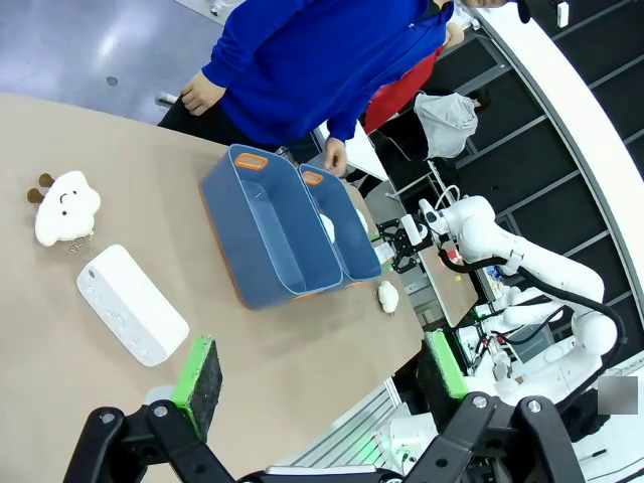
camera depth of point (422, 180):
473 centimeters
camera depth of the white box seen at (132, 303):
34 centimeters
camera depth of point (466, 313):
234 centimeters
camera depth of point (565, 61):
348 centimeters
